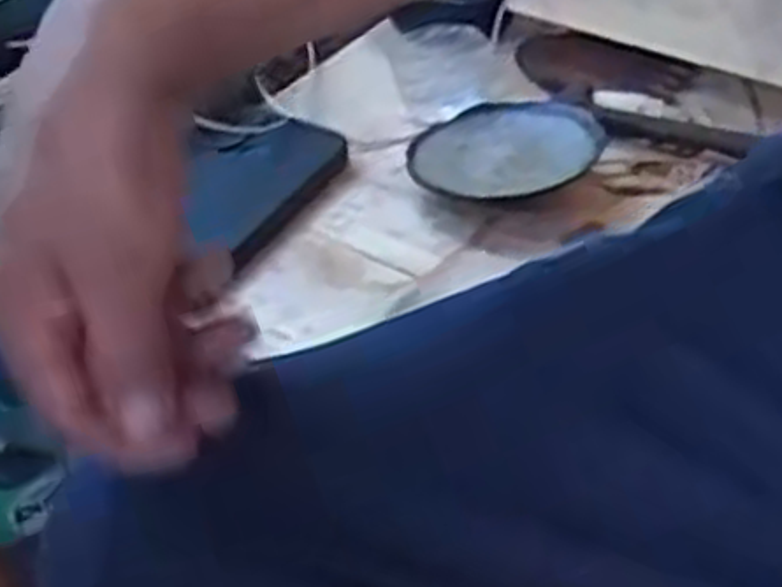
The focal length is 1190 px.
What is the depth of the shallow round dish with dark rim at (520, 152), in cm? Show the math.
Edges: (406, 152), (607, 144)
Physical span ≈ 10.5 cm
Apparent span = sqrt((607 - 406)^2 + (152 - 144)^2) = 201 px
Depth = focal length * physical span / apparent span = 1190 * 10.5 / 201 = 62.2 cm
